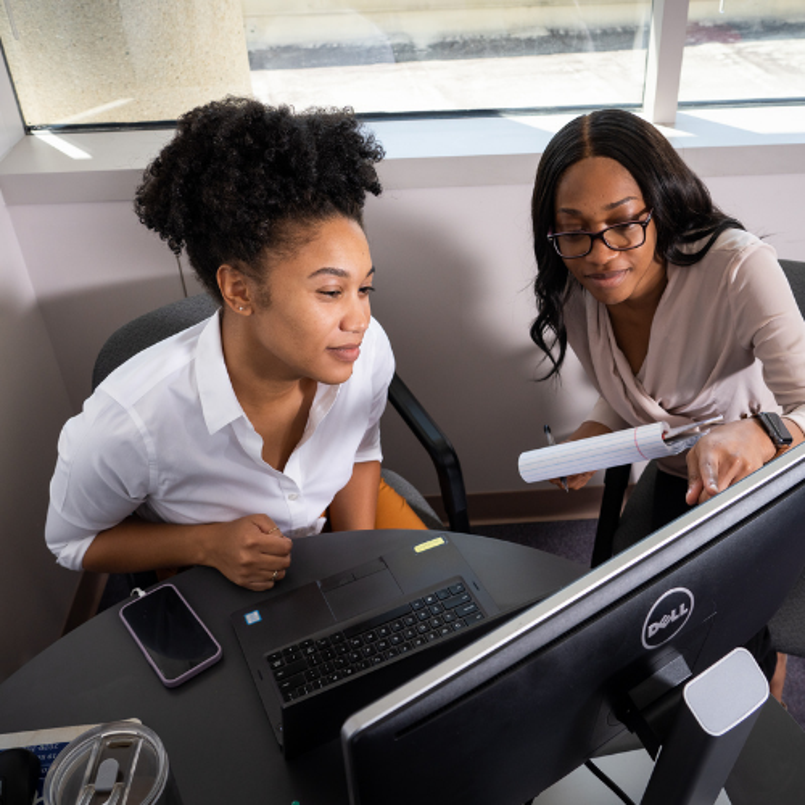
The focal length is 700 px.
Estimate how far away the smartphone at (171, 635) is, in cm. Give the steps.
Opposite edges: (143, 594), (197, 674)
Physical span across the line of sight ≈ 14.1 cm
Span in the image = √((197 - 143)² + (674 - 594)²) = 97 px
Depth = focal length · physical span / span in the image = 700 · 14.1 / 97 = 101.8 cm
